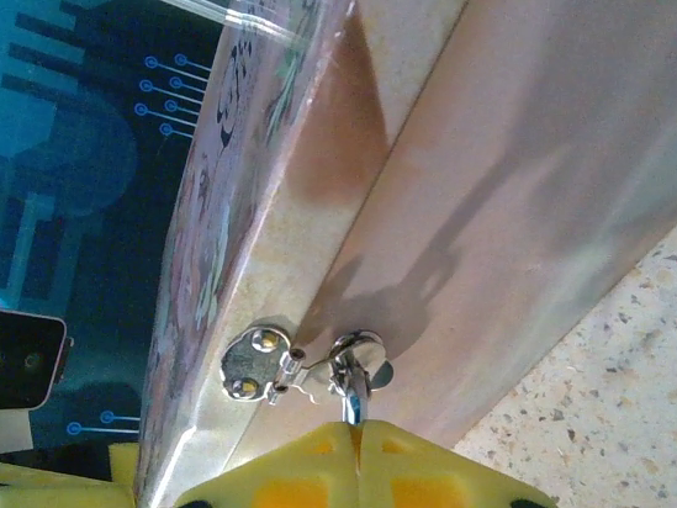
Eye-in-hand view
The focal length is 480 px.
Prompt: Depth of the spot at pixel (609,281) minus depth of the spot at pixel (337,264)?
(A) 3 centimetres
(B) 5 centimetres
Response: (A)

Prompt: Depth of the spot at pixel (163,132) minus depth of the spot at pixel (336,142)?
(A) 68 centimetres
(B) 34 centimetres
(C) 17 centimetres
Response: (A)

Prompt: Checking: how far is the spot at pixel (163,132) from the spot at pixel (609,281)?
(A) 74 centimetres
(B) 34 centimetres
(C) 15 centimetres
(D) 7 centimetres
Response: (A)

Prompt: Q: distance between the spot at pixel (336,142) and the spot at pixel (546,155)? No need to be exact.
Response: 3 centimetres

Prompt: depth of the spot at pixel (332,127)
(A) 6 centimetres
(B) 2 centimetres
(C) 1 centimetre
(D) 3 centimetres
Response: (A)

